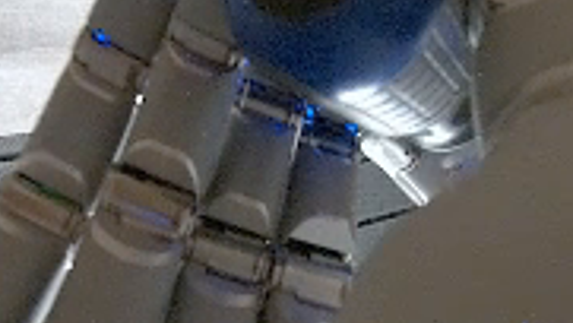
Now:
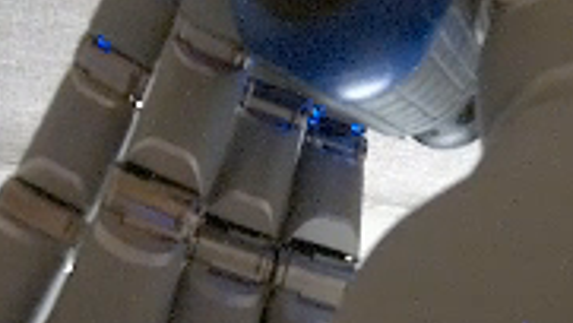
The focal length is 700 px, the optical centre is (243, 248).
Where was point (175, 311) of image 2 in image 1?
moved
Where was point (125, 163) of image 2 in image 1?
moved
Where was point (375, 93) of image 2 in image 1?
moved
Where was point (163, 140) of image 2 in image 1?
moved
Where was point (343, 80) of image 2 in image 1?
moved
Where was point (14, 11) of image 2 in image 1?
out of view
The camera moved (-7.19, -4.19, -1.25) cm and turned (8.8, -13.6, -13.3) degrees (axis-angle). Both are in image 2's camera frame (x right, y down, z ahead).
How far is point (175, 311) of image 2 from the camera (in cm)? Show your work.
Match in image 1: it moved, so can't triangulate
Depth by eye ≈ 10.9 cm
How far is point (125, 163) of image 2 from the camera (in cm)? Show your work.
Match in image 1: it moved, so can't triangulate
Depth by eye ≈ 11.1 cm
